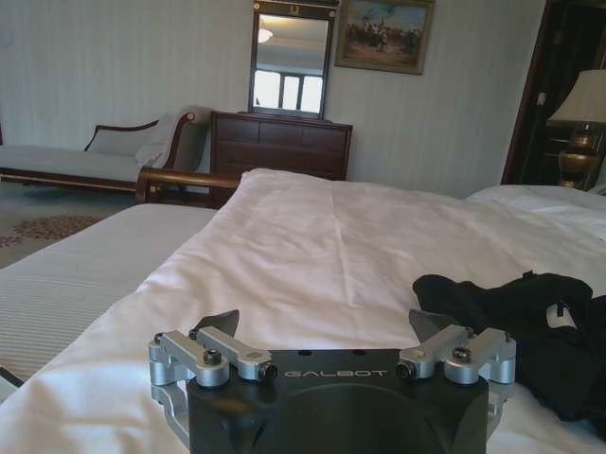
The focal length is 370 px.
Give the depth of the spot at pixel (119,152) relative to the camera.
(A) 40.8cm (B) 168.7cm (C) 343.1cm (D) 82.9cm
(C) 343.1cm
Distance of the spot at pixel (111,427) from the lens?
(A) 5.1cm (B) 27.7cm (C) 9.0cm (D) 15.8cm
(B) 27.7cm
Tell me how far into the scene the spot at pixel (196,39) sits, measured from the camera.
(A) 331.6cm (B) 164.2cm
(A) 331.6cm
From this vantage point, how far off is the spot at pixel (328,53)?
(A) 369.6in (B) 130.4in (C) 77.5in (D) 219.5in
(B) 130.4in
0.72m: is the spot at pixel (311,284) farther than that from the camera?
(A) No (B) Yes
(A) No
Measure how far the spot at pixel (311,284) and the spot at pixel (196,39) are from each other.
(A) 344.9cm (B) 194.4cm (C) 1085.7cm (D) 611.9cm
(A) 344.9cm
